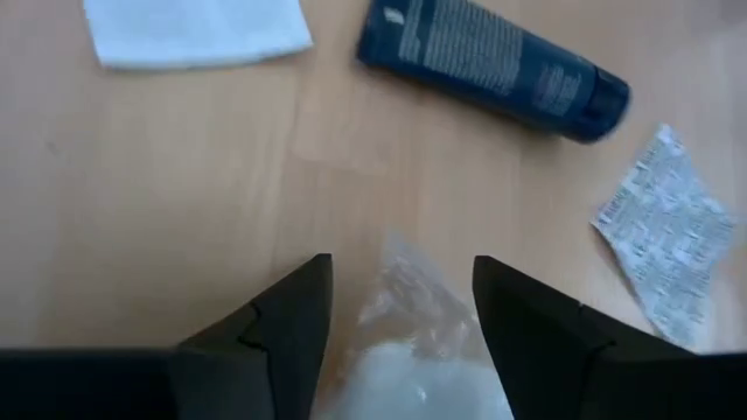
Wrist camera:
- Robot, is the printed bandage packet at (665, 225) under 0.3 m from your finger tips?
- Yes
